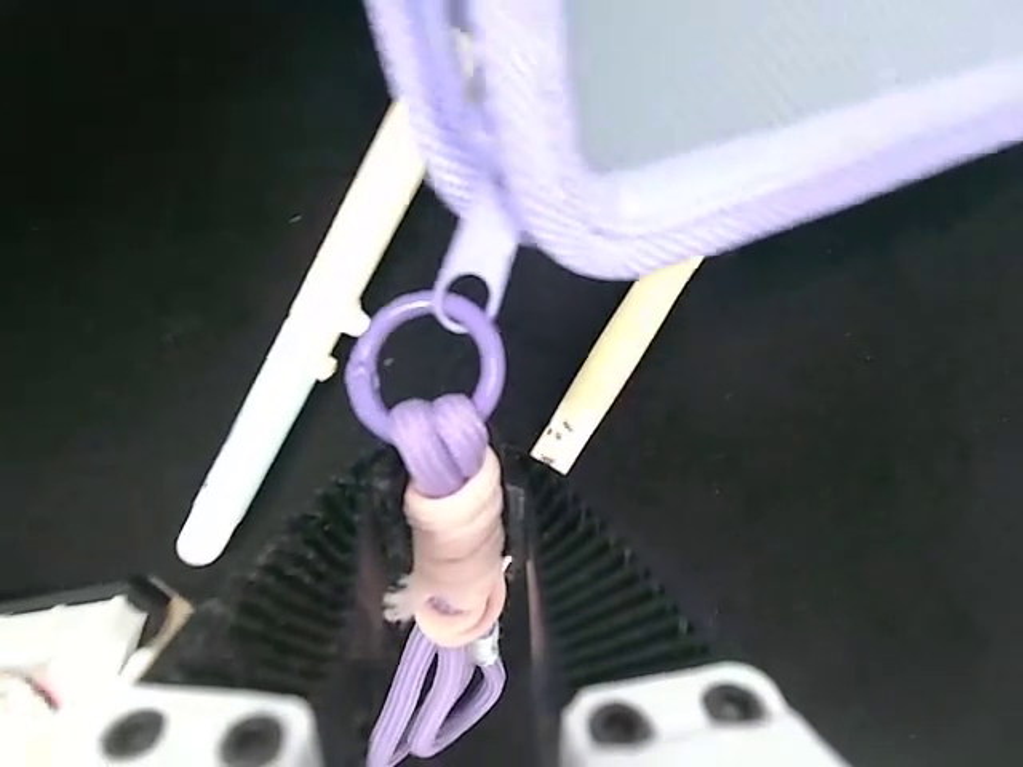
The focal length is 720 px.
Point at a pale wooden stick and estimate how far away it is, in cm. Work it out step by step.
Position in the image: (616, 360)
Opposite edges: (594, 342), (635, 368)
Size in pixels = √((635 − 594)² + (368 − 342)²) = 49 px
Physical size ≈ 1.2 cm
Depth = focal length × physical size / size in pixels = 720 × 1.2 / 49 = 17.6 cm
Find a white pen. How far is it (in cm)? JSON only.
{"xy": [296, 384], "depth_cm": 17.2}
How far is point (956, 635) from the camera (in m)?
0.224
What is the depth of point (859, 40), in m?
0.159
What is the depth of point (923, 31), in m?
0.161
